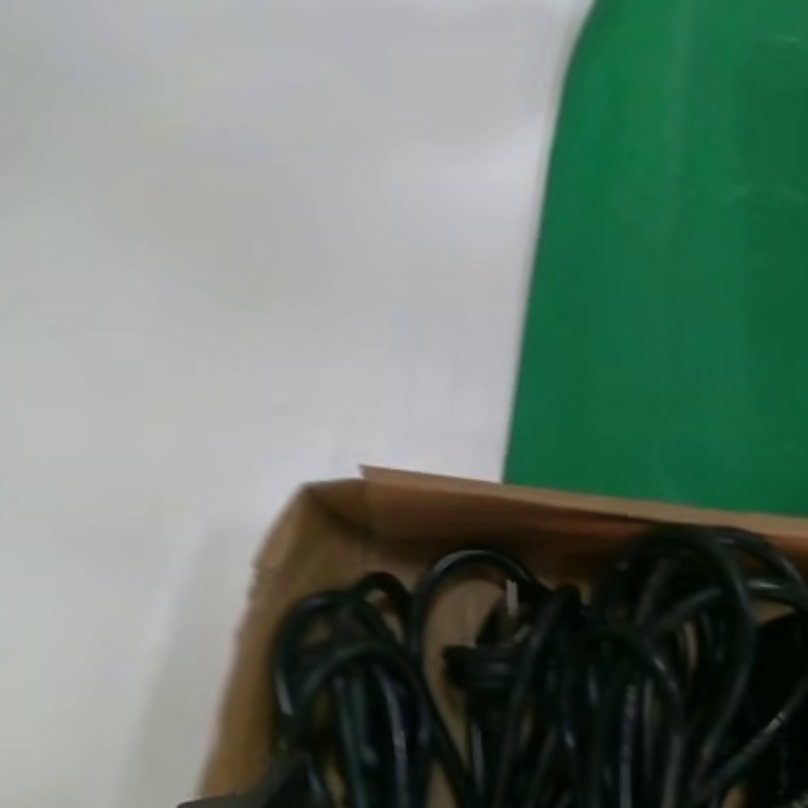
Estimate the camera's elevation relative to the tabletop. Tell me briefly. The camera is 28.5 centimetres above the tabletop.
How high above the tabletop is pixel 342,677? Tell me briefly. Pixel 342,677 is 4.0 centimetres above the tabletop.
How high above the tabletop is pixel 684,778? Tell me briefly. Pixel 684,778 is 6.4 centimetres above the tabletop.
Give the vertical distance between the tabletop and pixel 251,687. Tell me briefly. Measured up from the tabletop, pixel 251,687 is at 3.9 centimetres.
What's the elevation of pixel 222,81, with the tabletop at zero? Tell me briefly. Pixel 222,81 is 0.0 centimetres above the tabletop.
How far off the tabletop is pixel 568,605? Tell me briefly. Measured up from the tabletop, pixel 568,605 is at 4.0 centimetres.
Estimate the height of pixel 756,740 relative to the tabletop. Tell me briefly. Relative to the tabletop, the height of pixel 756,740 is 5.0 centimetres.
